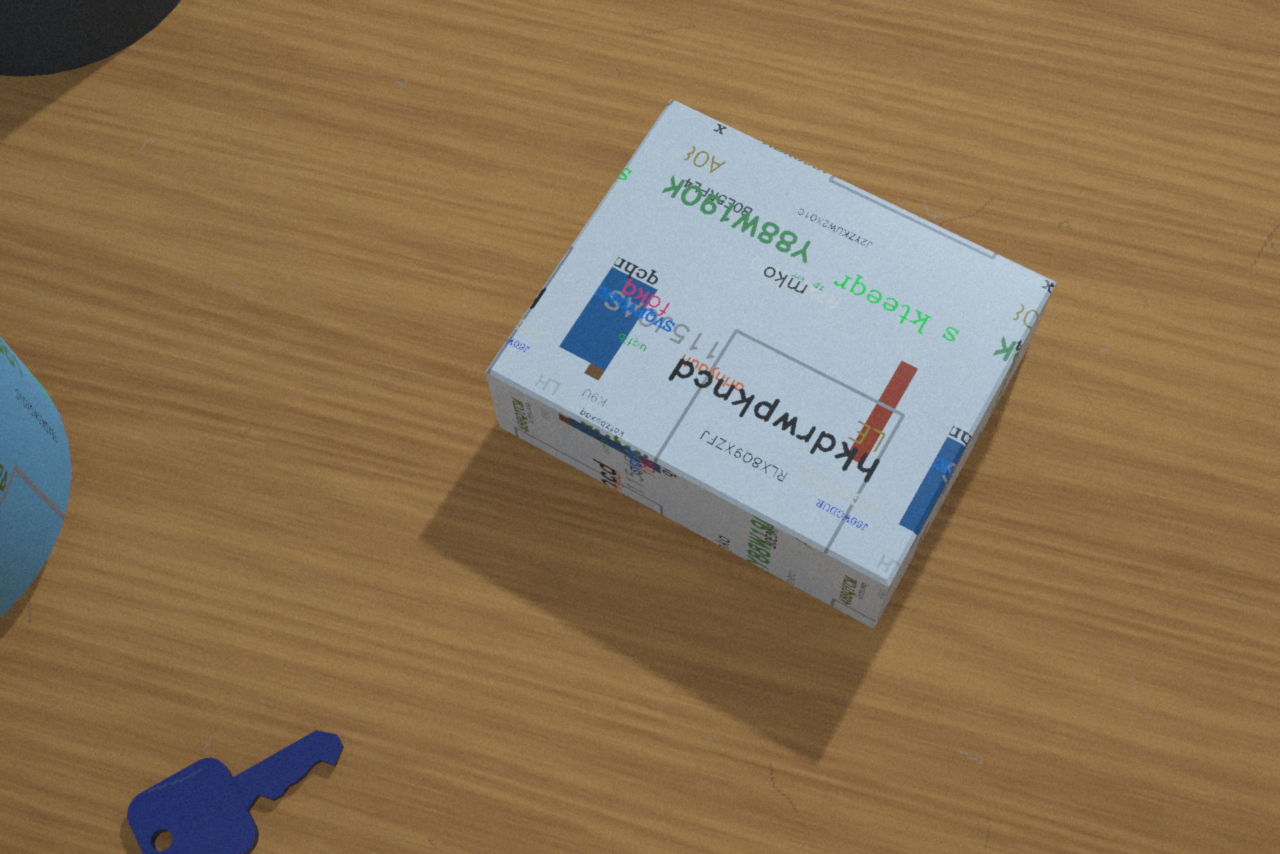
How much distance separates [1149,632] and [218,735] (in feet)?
0.586

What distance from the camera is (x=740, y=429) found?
309mm

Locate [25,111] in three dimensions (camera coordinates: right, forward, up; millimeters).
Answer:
(-138, 375, 71)

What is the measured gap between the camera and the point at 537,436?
0.332m

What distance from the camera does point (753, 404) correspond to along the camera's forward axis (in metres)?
0.311

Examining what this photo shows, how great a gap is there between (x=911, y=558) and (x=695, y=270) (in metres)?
0.070

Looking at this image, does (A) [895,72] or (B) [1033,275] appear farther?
(A) [895,72]

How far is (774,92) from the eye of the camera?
1.219ft

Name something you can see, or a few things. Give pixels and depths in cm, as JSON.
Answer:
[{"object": "key", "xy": [222, 799], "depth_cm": 31.0}]

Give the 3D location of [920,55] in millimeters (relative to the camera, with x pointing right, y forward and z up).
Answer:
(63, 374, 83)

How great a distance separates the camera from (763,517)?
0.303 metres

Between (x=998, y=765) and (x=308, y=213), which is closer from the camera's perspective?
(x=998, y=765)

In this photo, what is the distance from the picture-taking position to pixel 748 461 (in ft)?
1.007

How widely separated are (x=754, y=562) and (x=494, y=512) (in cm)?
5.3

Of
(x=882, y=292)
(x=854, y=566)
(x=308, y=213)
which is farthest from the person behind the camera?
(x=308, y=213)

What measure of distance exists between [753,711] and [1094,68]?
0.165 metres

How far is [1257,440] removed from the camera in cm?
33.6

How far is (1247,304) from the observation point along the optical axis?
348 millimetres
